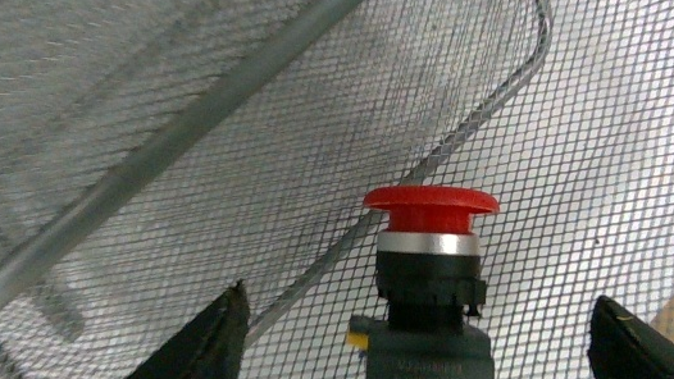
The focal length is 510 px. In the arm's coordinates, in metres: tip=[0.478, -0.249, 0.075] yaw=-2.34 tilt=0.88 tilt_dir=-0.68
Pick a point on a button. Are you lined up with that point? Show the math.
Button: pixel (428, 306)
Spot straight below the gripper: (408, 307)
Offset right in the image ≈ 0.005 m
Offset up in the image ≈ 0.001 m
Image right, in the arm's axes = (cos(yaw), sin(yaw)) = (cos(-2.34), sin(-2.34)) = (-0.696, -0.718)
Image up, in the arm's axes = (-sin(yaw), cos(yaw)) = (0.718, -0.696)
Move = offset right · image right + offset up · image up = 0.005 · (-0.696, -0.718) + 0.001 · (0.718, -0.696) = (-0.003, -0.004) m
Target = tip + move = (0.478, -0.249) + (-0.003, -0.004) = (0.475, -0.253) m
Distance to move = √((-0.003)² + (-0.004)²) = 0.005 m
Lined up (within 0.02 m)? 0.005 < 0.02, so yes
